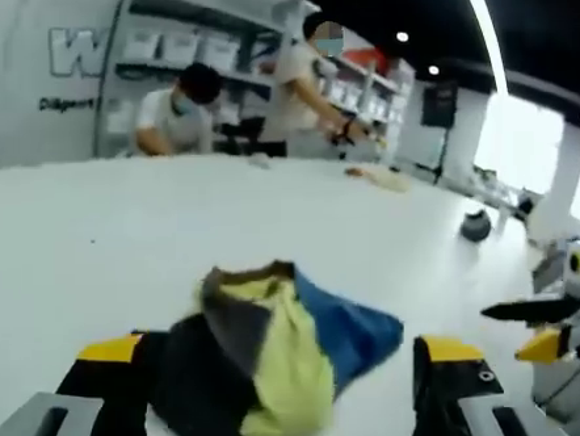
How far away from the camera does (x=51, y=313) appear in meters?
0.21

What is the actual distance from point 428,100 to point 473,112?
3680 mm

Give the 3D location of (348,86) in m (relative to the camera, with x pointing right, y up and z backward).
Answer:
(0.782, 1.738, -3.351)

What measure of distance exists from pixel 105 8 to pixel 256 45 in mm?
1795

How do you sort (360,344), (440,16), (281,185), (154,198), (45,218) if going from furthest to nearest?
(440,16)
(281,185)
(154,198)
(45,218)
(360,344)

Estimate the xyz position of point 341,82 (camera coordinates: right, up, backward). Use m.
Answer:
(0.675, 1.736, -3.242)

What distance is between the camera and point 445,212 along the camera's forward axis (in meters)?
1.04

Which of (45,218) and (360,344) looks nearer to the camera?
(360,344)

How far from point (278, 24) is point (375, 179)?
7.607ft

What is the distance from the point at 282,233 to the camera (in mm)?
549

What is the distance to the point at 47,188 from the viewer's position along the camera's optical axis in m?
0.50

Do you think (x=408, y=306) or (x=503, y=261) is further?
(x=503, y=261)

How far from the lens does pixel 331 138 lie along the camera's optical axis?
172.1 centimetres

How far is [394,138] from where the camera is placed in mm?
4739

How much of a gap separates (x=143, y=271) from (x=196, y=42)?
86.94 inches

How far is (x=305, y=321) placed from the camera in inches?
10.74

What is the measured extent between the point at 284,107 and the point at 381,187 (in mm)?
729

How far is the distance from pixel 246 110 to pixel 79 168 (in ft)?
8.41

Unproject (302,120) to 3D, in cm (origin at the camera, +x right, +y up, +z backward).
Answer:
(7.4, 56.1, -154.0)

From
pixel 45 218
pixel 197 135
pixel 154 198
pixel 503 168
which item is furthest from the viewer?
pixel 503 168

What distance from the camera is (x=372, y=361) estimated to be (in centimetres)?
25.9

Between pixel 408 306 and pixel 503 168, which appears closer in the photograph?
pixel 408 306

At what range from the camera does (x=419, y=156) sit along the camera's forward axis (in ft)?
15.65
